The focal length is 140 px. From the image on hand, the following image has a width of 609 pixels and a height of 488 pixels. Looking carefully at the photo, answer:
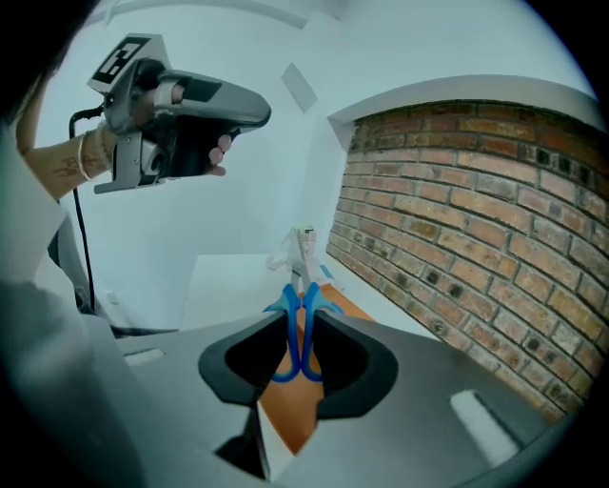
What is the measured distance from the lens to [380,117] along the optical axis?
0.451 meters

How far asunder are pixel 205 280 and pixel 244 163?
52.8 centimetres

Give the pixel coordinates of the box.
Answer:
[294, 412]

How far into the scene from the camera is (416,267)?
1.243 ft

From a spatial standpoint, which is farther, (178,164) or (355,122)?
(355,122)

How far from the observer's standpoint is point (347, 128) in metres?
0.579

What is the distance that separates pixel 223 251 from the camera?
58.1 cm

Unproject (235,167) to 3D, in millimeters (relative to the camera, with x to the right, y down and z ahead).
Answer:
(-316, -338, 583)

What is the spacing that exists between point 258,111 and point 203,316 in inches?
14.87

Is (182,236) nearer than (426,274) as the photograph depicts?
No

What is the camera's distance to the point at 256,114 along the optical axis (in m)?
0.102

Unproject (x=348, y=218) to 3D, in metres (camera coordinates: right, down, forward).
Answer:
(0.207, -0.101, 0.642)

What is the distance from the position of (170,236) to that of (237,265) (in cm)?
31.2

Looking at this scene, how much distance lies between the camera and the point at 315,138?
21.88 inches

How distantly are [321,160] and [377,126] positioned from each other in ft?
0.954

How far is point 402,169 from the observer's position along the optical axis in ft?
1.338

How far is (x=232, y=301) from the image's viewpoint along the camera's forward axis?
33.0 cm

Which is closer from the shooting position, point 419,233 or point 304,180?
point 419,233

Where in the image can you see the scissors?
(298, 328)
